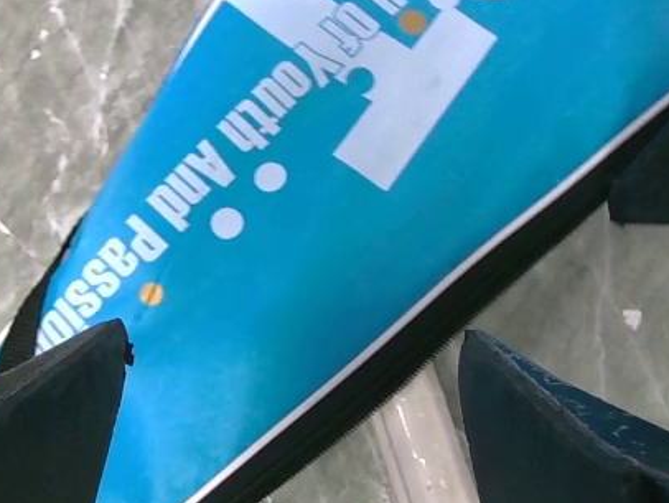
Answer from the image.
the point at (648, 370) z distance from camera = 28.9 centimetres
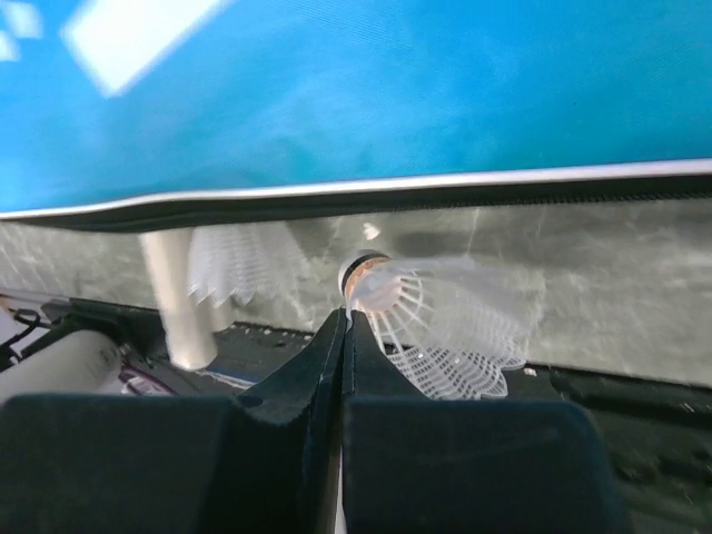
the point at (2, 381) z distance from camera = 35.6 centimetres
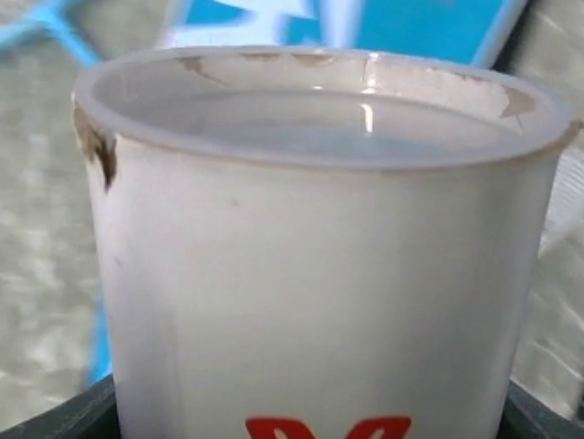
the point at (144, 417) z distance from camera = 9.7 centimetres
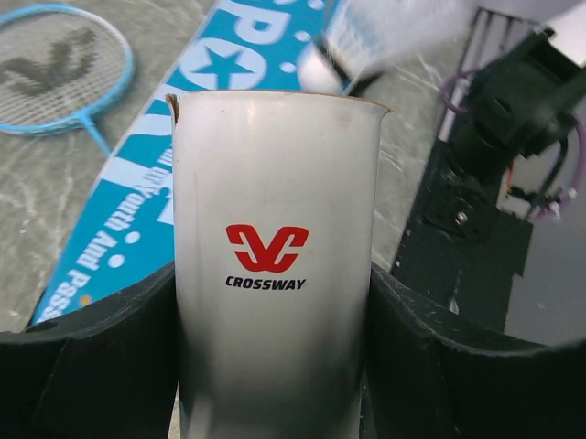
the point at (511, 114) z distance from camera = 29.1 centimetres
